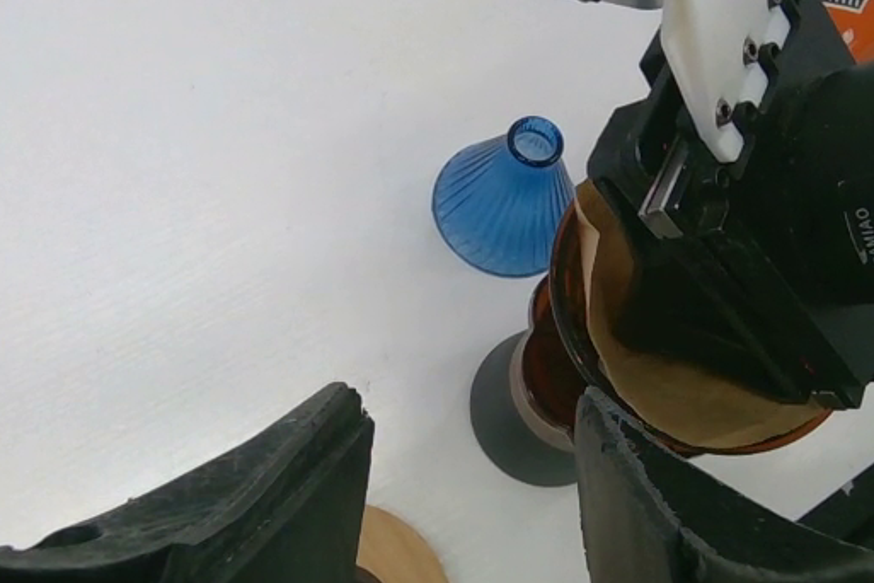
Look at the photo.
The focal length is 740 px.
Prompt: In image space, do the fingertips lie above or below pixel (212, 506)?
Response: above

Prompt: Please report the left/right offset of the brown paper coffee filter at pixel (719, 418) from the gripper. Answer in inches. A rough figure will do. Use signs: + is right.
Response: +3

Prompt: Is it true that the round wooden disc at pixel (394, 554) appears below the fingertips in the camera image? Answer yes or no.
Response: yes

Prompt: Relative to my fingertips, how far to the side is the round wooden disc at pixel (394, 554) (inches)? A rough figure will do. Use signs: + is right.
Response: -2

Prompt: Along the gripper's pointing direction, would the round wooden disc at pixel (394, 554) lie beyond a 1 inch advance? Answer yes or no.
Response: yes

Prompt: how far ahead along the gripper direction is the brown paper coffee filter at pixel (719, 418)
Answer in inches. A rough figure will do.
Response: 1

